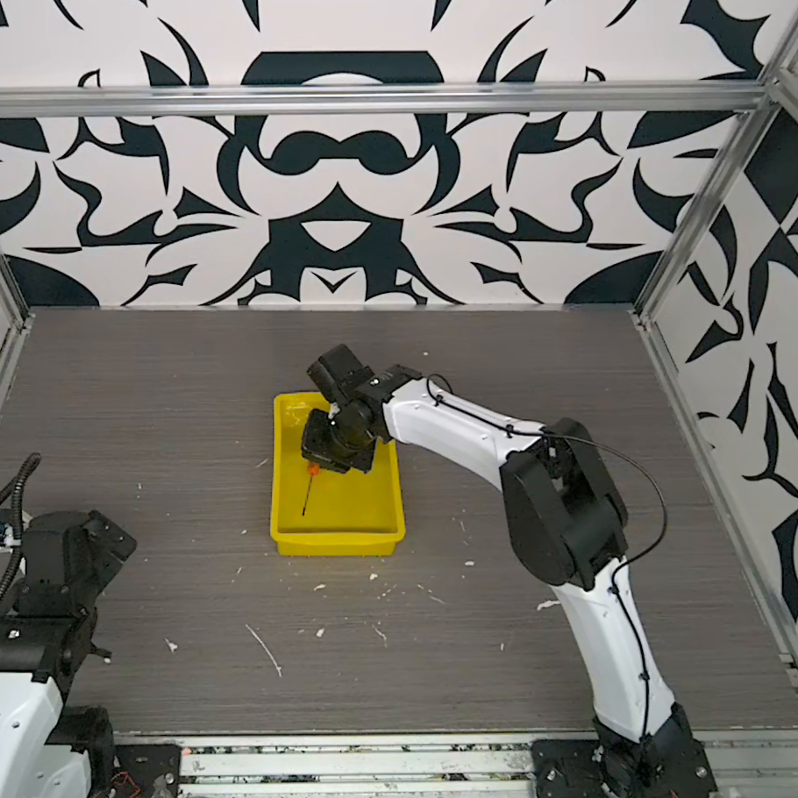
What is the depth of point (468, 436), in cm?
64.5
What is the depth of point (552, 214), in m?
1.14
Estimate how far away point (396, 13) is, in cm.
88.1
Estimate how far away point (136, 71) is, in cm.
93.8
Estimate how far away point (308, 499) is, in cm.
94.9
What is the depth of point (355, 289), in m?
1.26
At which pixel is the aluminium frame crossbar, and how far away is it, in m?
(734, 99), 0.965 m
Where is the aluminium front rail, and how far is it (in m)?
(771, 777), 0.772 m
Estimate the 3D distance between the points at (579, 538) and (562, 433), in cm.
9.3
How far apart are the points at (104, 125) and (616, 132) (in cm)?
78.4
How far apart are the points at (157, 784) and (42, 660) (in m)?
0.29
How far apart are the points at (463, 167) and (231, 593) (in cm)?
74.3
